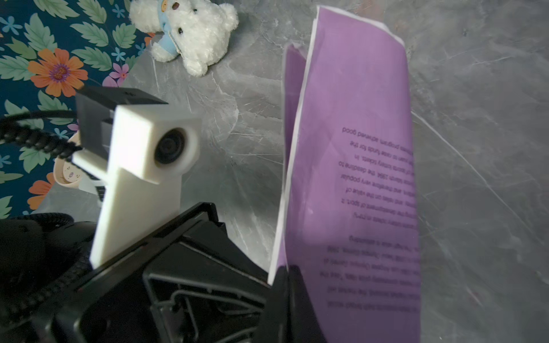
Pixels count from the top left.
What's the distance from my viewpoint to the purple sheet at (351, 242)? Answer in a sentence.
=> The range from the camera to the purple sheet at (351, 242) is 103 millimetres.
fingers -> the white teddy bear: lateral, vertical, depth? Answer in a sentence.
=> From the current fingertip position, the white teddy bear is reached by moving 170 millimetres left, 153 millimetres up and 383 millimetres forward.
vertical offset of the purple sheet at (351, 242) from the tool axis in the tool frame? Answer in a sentence.
=> To bring the jaws onto the purple sheet at (351, 242) vertically in the wrist view, the gripper should travel 8 millimetres up.
The purple sheet at (351, 242): left or right of the hand? Answer in a sentence.
=> Compared with the jaws, the purple sheet at (351, 242) is off to the right.
